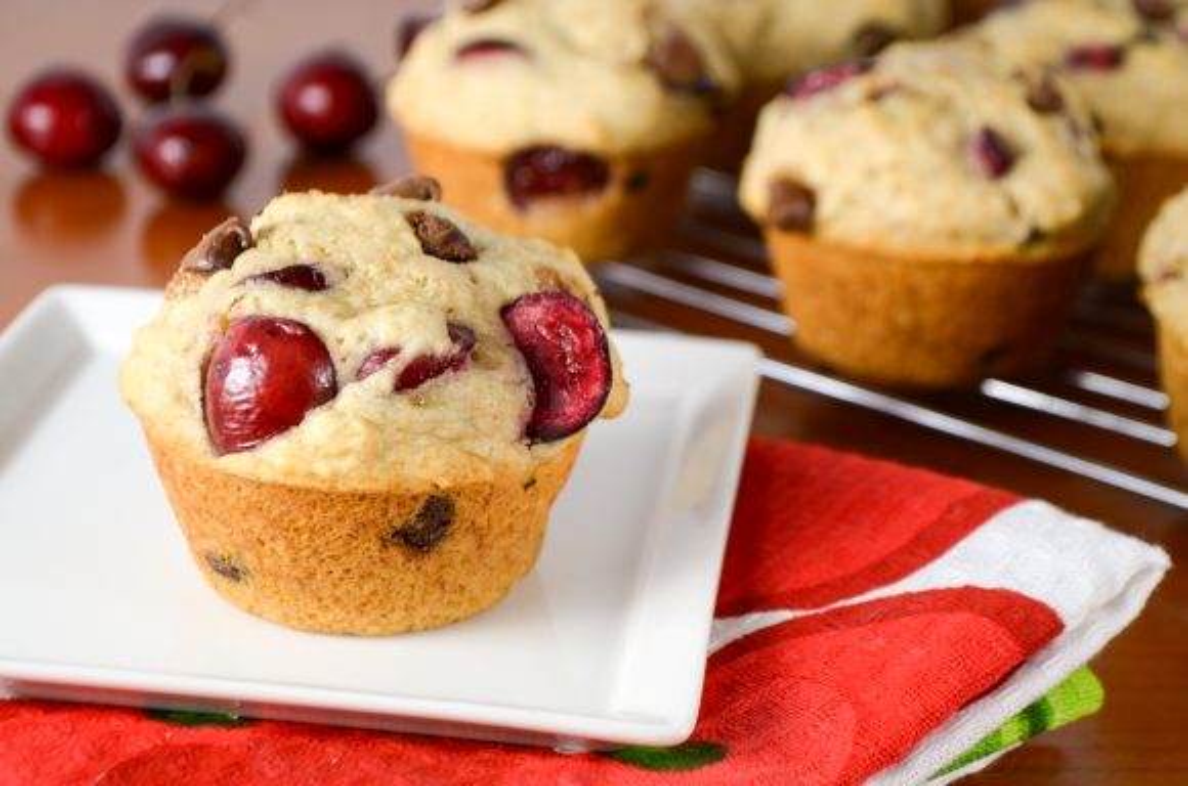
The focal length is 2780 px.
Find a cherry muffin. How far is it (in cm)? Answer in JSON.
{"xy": [371, 408], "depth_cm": 39.2}
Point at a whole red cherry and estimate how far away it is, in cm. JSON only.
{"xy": [265, 381], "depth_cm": 39.0}
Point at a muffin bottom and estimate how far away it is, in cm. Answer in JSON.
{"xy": [359, 545], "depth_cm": 40.8}
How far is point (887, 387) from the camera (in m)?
0.542
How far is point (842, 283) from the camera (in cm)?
52.2
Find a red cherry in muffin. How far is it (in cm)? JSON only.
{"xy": [560, 361], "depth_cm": 40.9}
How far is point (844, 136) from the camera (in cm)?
51.4
